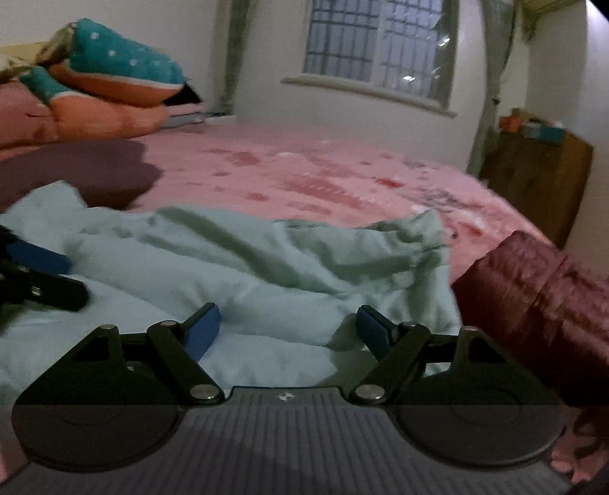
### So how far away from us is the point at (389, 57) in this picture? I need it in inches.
The point at (389, 57) appears at a camera distance of 75 inches.

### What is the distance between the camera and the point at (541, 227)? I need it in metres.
Seen from the camera, the point at (541, 227) lies at a depth of 1.26 metres.

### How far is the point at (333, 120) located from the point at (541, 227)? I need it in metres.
A straight line from the point at (333, 120) to the point at (541, 227) would be 1.76 metres long.

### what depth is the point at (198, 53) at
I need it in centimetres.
The point at (198, 53) lies at roughly 173 centimetres from the camera.

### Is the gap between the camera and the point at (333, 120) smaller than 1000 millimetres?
no

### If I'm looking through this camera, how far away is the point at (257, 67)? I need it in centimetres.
From the viewpoint of this photo, the point at (257, 67) is 203 centimetres away.

